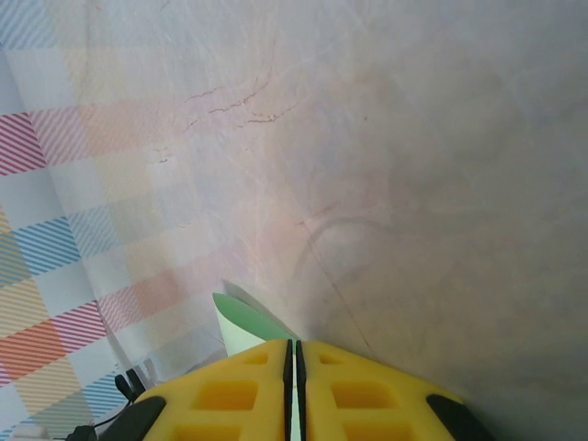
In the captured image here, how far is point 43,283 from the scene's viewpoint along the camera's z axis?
60.8 cm

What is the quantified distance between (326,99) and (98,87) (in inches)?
6.20

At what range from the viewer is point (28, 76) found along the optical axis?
36.9cm

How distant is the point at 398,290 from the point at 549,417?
0.089 feet

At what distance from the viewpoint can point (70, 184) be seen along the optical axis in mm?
387

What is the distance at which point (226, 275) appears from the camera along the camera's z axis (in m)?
0.13

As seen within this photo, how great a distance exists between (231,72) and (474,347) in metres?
0.07

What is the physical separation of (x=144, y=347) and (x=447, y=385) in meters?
0.35

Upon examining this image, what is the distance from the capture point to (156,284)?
0.720 ft

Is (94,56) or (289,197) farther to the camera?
(94,56)

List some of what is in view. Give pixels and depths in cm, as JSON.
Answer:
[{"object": "checked wall", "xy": [46, 202], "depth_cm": 58.3}]

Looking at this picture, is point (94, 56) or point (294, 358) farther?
point (94, 56)

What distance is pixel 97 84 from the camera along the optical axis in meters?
0.18

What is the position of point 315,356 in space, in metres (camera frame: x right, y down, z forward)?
(0.006, 0.029, 0.078)

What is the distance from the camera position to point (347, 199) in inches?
2.67

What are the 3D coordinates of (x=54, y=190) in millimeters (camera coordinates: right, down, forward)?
(-385, -51, 586)

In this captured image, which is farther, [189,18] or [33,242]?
[33,242]

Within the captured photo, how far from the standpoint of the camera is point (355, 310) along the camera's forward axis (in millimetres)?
77
